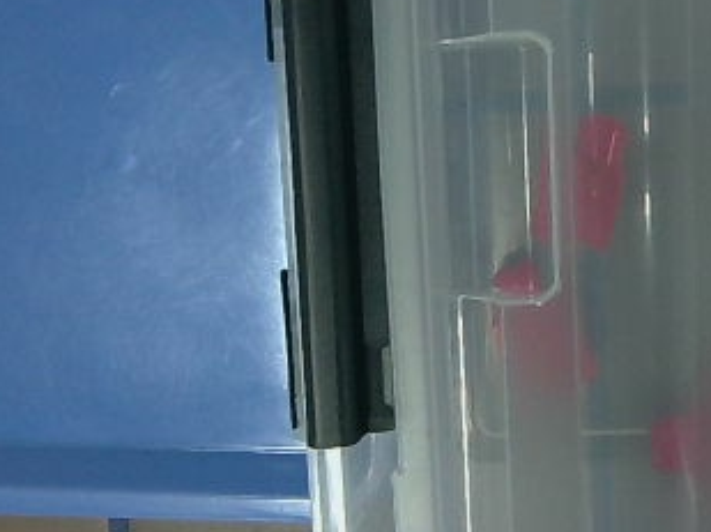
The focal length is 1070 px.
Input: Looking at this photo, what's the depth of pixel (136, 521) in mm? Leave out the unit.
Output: 562
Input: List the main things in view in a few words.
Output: Clear plastic container, dark latch, blue surface, reddish-pink items
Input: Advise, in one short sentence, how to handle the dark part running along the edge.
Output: Pull gently on its free edge to see if it unclips, and don't force it.
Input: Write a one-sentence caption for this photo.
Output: A close-up of a clear plastic container with a dark latch beside a glossy blue surface, with blurry red shapes showing through.
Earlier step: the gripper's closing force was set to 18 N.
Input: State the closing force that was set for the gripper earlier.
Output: 18 N
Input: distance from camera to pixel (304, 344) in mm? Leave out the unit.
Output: 339
